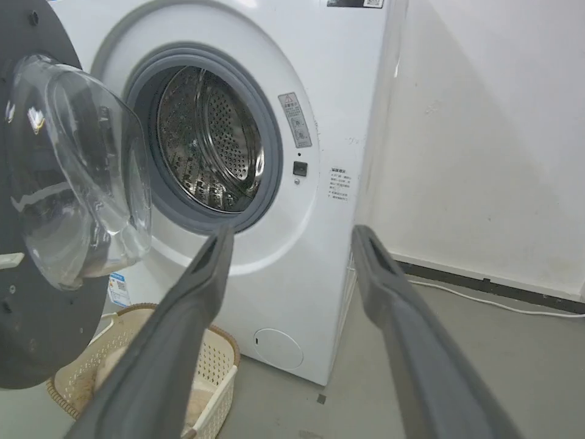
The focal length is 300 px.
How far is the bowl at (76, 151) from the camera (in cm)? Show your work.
Actual size ≈ 24.6 cm
Edges: (69, 65), (88, 277)
Size in pixels = √((88 − 69)² + (277 − 65)²) = 213 px
Depth = focal length × actual size / size in pixels = 300 × 24.6 / 213 = 34.6 cm
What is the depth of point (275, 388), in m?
0.648
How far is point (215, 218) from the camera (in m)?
0.613
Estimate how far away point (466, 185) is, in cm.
85.3
